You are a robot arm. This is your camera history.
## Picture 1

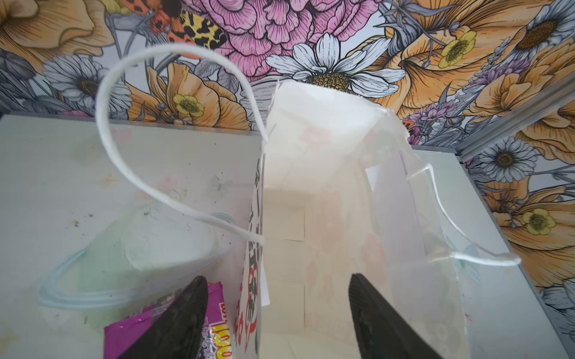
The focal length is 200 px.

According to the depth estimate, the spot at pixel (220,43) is 33.5 centimetres from the camera.
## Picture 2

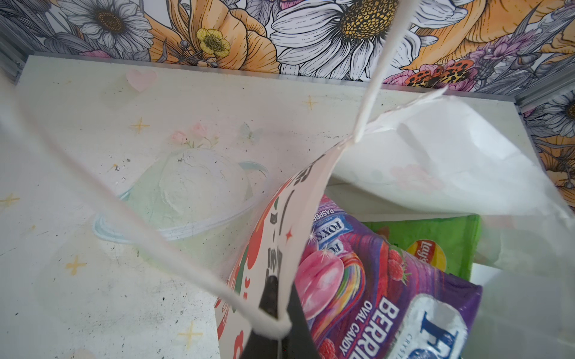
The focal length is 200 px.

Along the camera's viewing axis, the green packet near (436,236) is 16.5 centimetres out.
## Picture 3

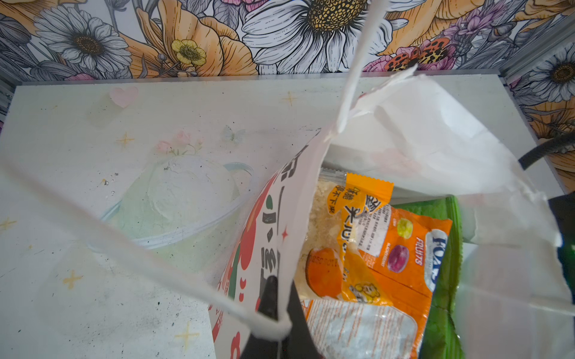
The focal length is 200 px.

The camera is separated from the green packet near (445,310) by 15.5 centimetres.
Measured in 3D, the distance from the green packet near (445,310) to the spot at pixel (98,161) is 50.3 centimetres.
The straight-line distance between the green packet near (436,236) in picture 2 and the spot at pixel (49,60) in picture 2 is 63.5 centimetres.
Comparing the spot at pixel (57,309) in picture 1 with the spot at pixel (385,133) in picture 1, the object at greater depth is the spot at pixel (57,309) in picture 1.
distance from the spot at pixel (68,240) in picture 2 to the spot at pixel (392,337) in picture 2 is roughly 41.2 centimetres
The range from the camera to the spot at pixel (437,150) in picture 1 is 64.4 centimetres.
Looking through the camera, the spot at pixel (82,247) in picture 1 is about 31.1 centimetres away.
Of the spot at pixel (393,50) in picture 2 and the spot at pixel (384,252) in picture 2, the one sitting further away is the spot at pixel (393,50) in picture 2.
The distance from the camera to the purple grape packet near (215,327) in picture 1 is 25.0 centimetres.
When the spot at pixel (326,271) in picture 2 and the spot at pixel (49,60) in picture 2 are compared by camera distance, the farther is the spot at pixel (49,60) in picture 2.
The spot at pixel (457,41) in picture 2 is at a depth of 40.9 centimetres.
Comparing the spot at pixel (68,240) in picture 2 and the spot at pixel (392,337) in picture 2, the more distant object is the spot at pixel (68,240) in picture 2.
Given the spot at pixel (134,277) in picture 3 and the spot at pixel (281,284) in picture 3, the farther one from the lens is the spot at pixel (134,277) in picture 3.
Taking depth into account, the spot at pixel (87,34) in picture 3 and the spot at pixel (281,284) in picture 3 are 49.9 centimetres apart.
